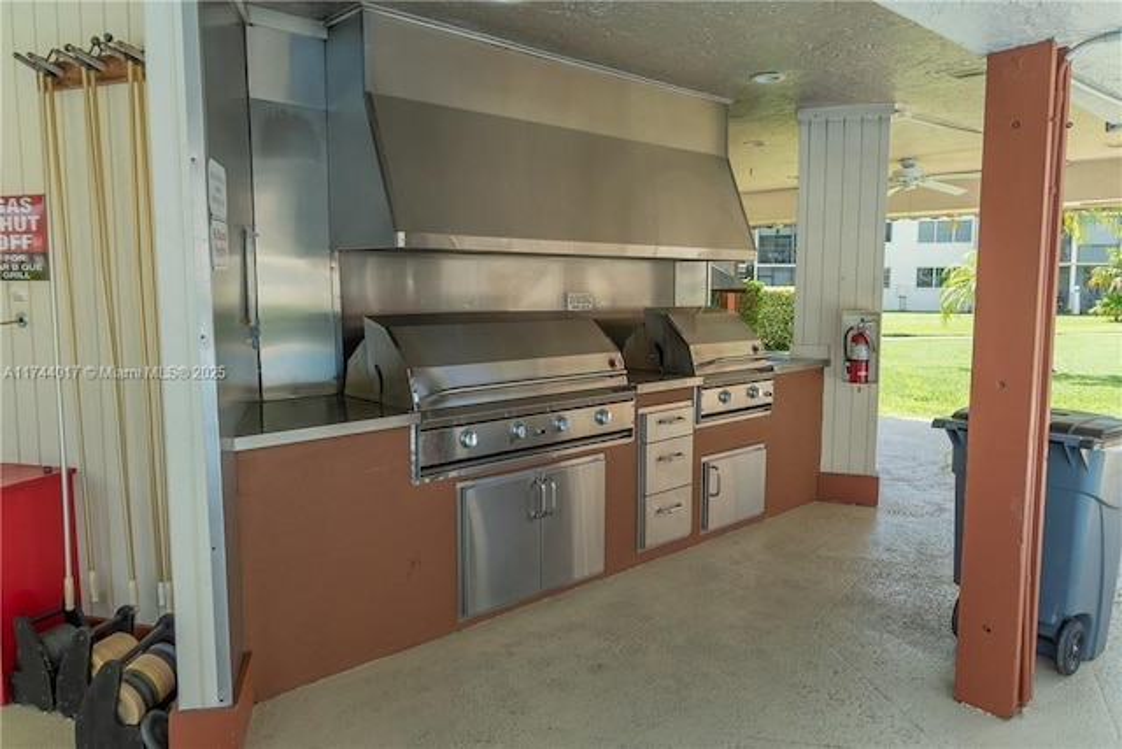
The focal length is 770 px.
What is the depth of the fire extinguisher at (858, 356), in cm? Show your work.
Edge pixels: (861, 320), (860, 384)
True size ≈ 39.1 cm
Size in the image = √((861 − 860)² + (384 − 320)²) = 64 px
Depth = focal length × true size ÷ size in the image = 770 × 39.1 ÷ 64 = 470.4 cm
